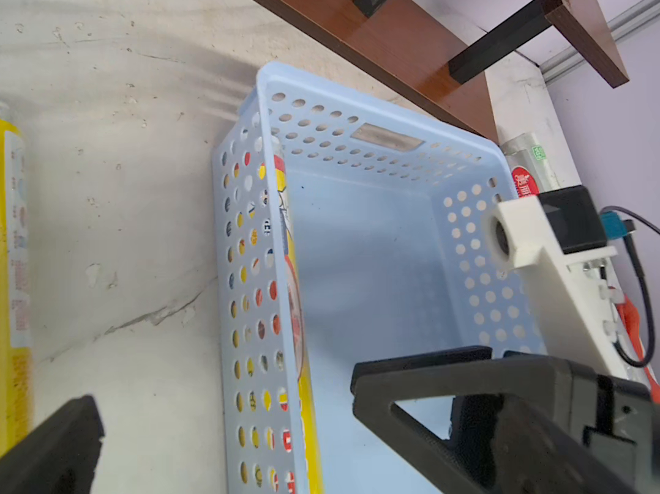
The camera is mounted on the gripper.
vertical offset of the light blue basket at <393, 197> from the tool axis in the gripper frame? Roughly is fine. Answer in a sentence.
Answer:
It's 4 in down in the gripper's frame.
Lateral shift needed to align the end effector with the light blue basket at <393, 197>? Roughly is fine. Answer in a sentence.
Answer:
It comes to 3 in to the right.
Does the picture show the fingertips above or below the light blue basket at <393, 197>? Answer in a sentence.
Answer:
In the picture, the fingertips are below the light blue basket at <393, 197>.
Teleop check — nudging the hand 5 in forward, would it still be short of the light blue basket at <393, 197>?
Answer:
yes
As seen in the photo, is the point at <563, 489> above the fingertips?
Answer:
No.
